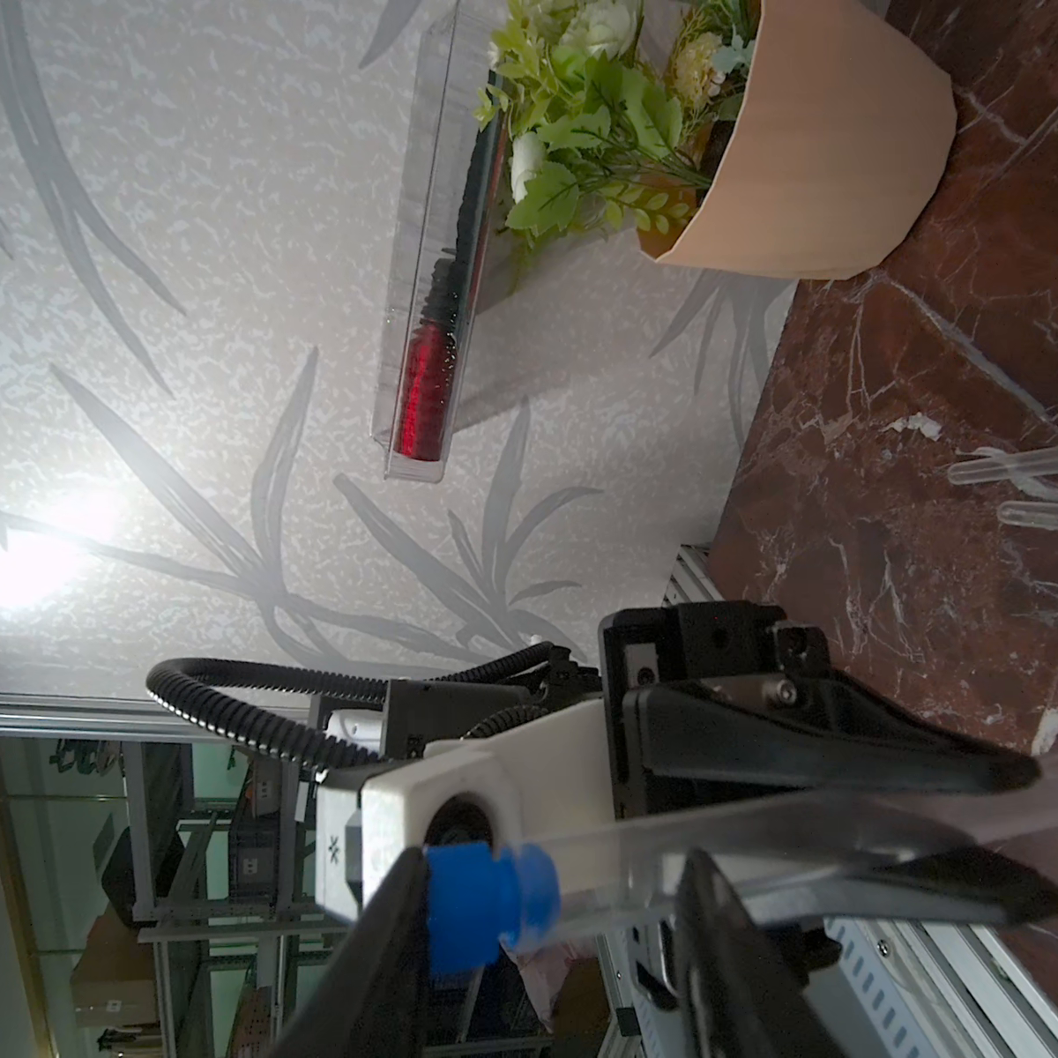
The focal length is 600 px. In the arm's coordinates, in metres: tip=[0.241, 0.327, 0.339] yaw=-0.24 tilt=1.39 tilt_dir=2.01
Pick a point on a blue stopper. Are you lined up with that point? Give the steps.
Blue stopper: pixel (490, 894)
Going straight down, the gripper lands at: (623, 871)
Gap right in the picture ≈ 0.006 m (measured in the arm's xy plane; from this camera angle, the point appears left of the landing spot)
Gap up in the picture ≈ -0.002 m
Picture right, in the arm's axes = (cos(yaw), sin(yaw)) = (cos(-0.24), sin(-0.24)) = (0.971, -0.238)
Picture up, in the arm's axes = (-sin(yaw), cos(yaw)) = (0.238, 0.971)
Move = gap right × picture right + gap up × picture up = 0.006 × (0.971, -0.238) + (-0.002) × (0.238, 0.971) = (0.005, -0.003) m
New position = tip + move = (0.241, 0.327) + (0.005, -0.003) = (0.246, 0.324) m
Distance to move = √(0.005² + (-0.003)²) = 0.006 m
Lined up (within 0.02 m)? 0.006 < 0.02, so yes
